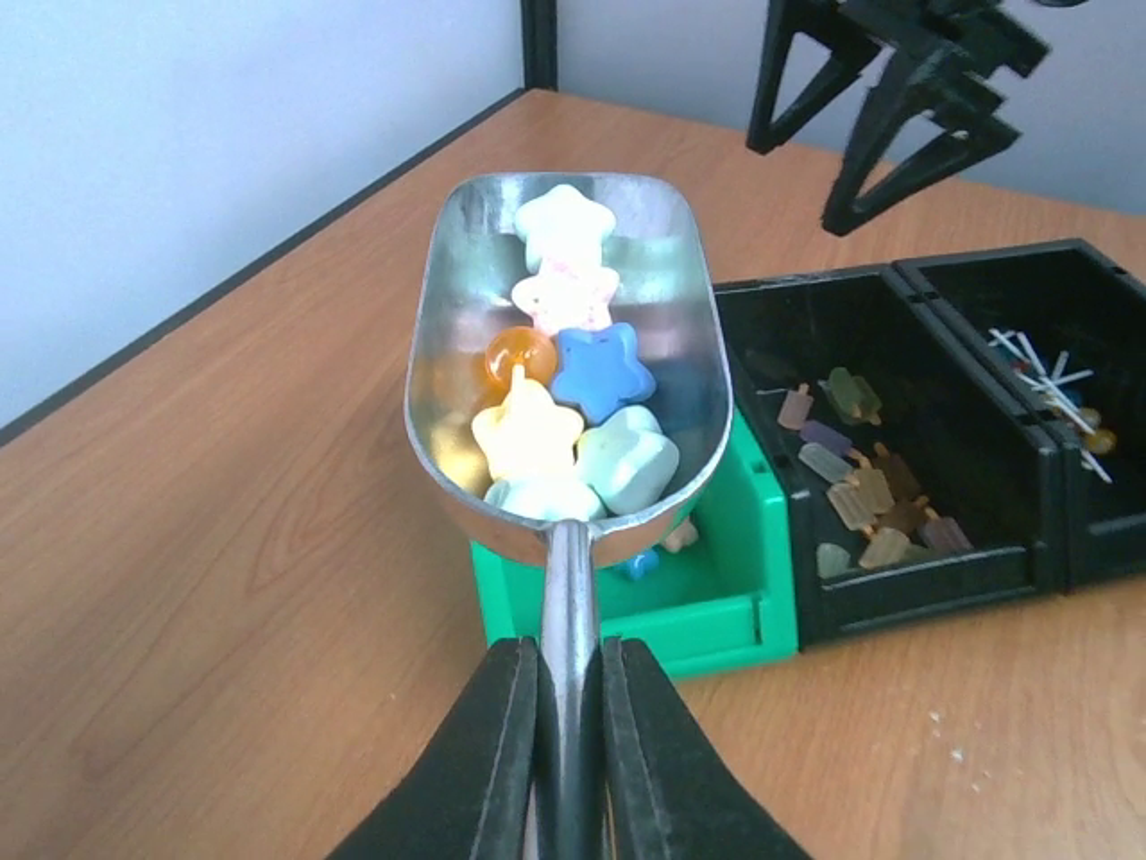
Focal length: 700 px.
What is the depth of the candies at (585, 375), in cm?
14.7
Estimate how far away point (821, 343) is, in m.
0.395
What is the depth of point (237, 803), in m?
0.267
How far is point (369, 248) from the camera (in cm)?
54.3
